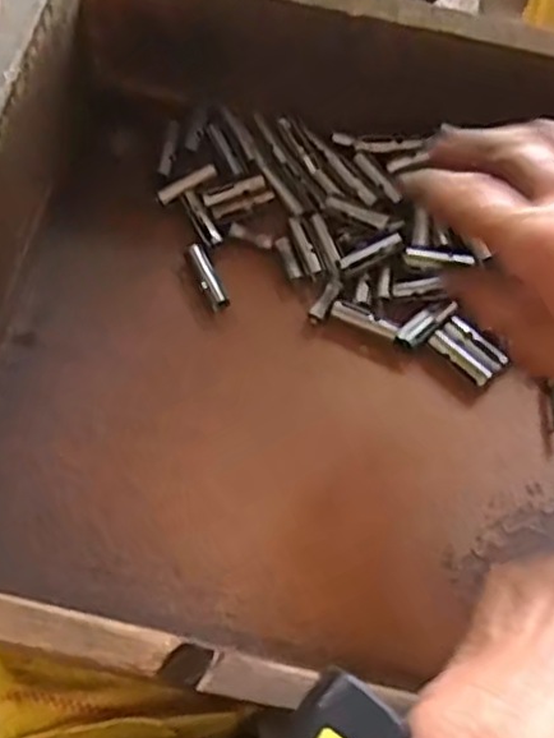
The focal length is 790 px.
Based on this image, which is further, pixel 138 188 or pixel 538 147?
pixel 138 188

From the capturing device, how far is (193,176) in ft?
1.448

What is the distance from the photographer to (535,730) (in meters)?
0.258

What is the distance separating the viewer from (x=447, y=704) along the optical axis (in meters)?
0.273

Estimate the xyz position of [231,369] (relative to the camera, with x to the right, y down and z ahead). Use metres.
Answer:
(-0.024, 0.001, 0.416)

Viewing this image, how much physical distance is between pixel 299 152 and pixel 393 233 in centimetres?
7.6

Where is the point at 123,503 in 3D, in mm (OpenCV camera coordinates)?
(-76, 66, 380)

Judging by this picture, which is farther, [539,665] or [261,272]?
[261,272]

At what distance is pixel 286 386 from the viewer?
415mm

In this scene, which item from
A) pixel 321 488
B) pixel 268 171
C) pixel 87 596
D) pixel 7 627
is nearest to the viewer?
pixel 7 627

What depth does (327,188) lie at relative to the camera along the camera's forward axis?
44.6 centimetres

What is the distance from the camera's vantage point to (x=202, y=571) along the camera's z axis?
371 mm

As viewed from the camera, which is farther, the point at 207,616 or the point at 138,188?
the point at 138,188

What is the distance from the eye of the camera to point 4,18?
1.149 feet

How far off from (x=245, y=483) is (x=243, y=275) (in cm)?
11.4

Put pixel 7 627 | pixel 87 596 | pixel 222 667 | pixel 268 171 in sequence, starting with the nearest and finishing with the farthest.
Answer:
pixel 7 627, pixel 222 667, pixel 87 596, pixel 268 171

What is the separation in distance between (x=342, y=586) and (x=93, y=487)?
132 mm

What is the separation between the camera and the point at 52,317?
0.415 meters

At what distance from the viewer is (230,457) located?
0.399 m

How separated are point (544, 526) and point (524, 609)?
0.103 meters

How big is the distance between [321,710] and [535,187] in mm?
208

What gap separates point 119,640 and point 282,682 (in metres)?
0.072

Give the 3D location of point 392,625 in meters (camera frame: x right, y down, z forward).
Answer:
(0.055, 0.122, 0.369)
